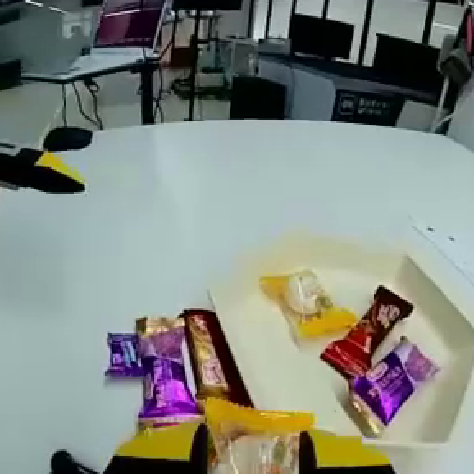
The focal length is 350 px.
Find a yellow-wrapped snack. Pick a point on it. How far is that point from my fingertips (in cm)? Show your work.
Where the fingertips would meet: pixel (275, 411), depth ≈ 12.8 cm
Yellow-wrapped snack: pixel (299, 292), depth ≈ 27.1 cm
Ahead = object depth - fingertip depth = 27.1 - 12.8 = 14.3 cm
Right of the fingertips ≈ 3.0 cm
Down from the fingertips ≈ -3.8 cm
Distance = √(ahead² + right² + down²) = √(14.3² + 3.0² + (-3.8)²) = 15.1 cm
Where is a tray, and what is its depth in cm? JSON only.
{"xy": [287, 376], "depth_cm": 23.3}
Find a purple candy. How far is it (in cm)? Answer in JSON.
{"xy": [392, 379], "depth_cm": 21.4}
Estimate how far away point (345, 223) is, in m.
0.409
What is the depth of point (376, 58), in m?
3.023
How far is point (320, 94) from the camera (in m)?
2.053
